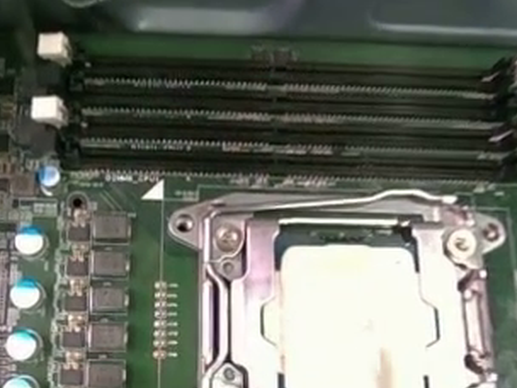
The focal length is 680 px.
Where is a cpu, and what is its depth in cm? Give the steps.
Pixel: (349, 317)
Opposite edges: (264, 324), (436, 324)
Apparent size = 436 - 264 = 172 px
True size ≈ 5.0 cm
Distance from the camera = focal length × true size / apparent size = 680 × 5.0 / 172 = 19.8 cm
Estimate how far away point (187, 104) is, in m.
0.21
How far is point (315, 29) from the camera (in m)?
0.22
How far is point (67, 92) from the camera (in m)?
0.20
